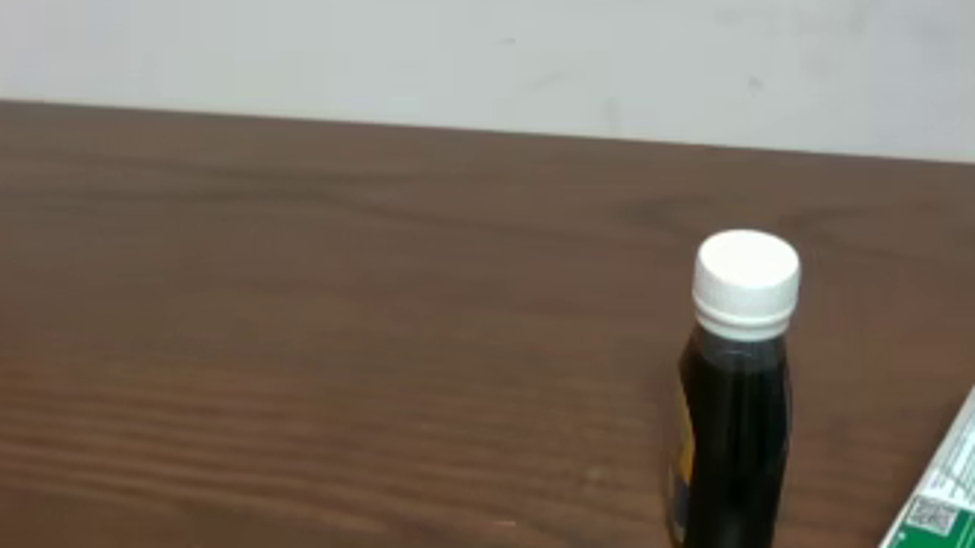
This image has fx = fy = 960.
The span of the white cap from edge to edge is 1.1 inches.
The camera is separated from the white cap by 10.5 inches.
